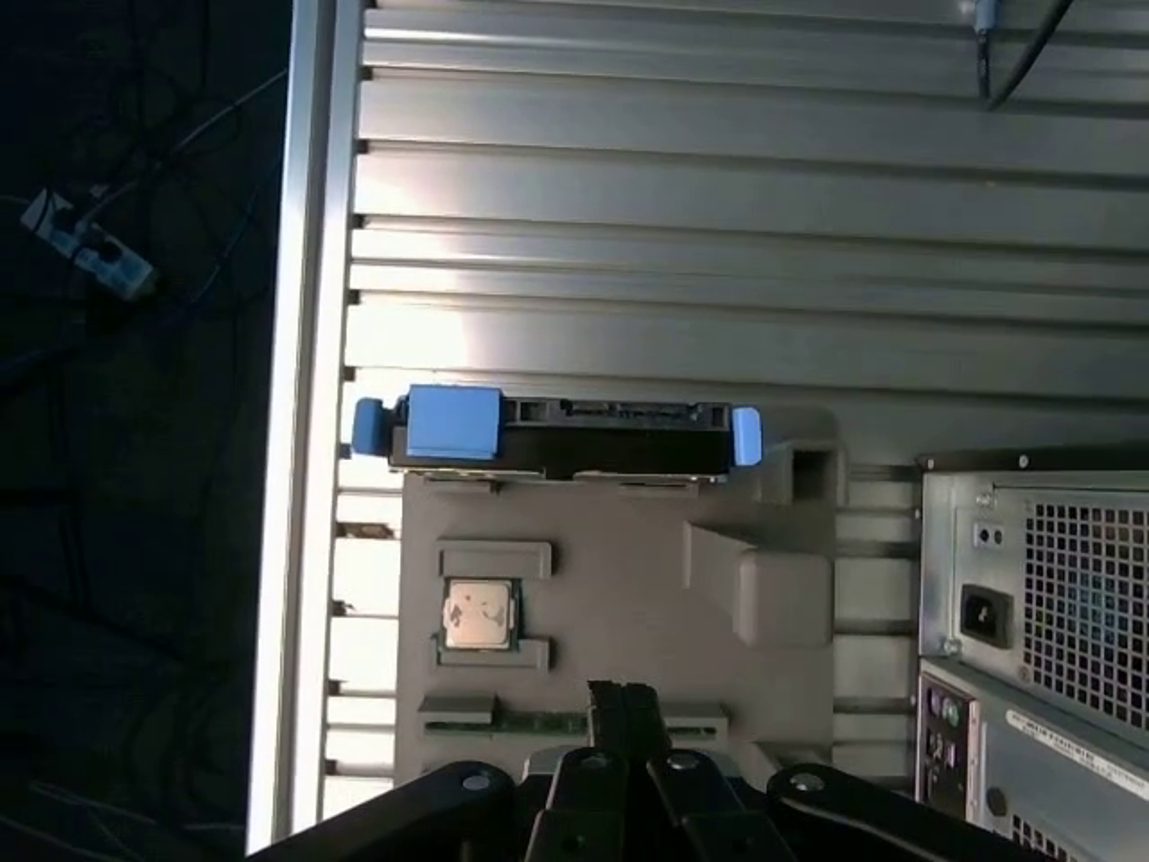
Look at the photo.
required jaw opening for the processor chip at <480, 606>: 3.3 centimeters
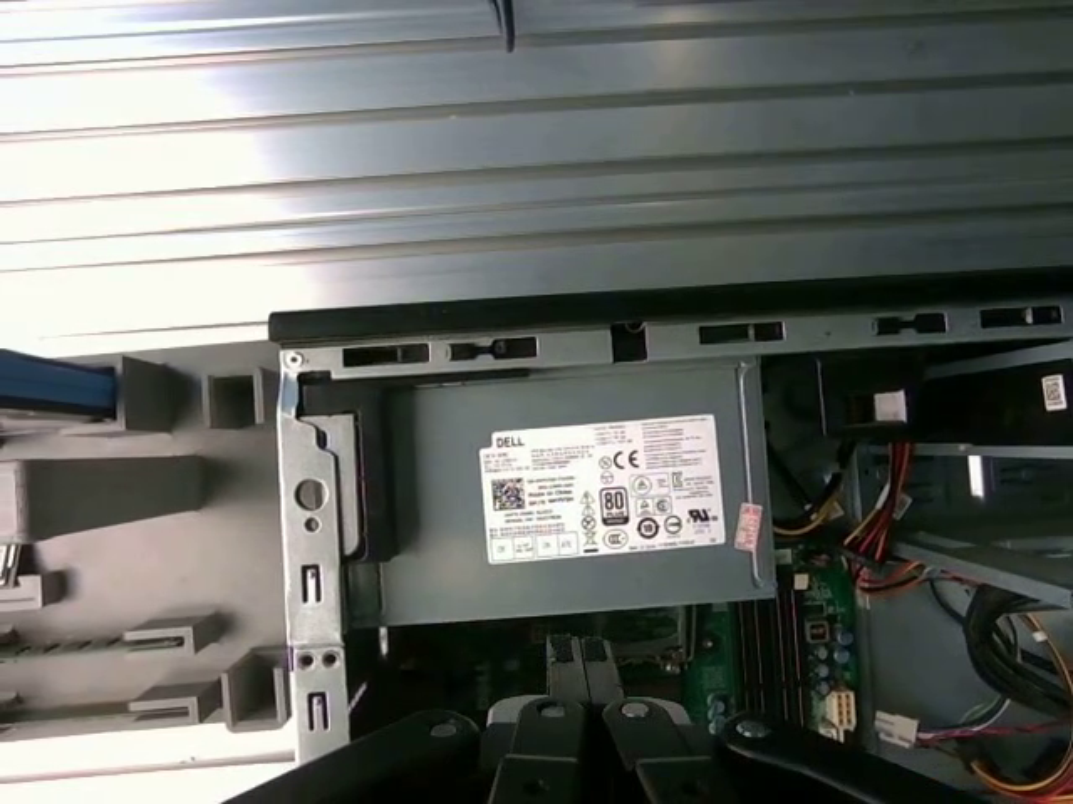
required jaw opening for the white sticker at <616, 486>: 4.3 centimeters
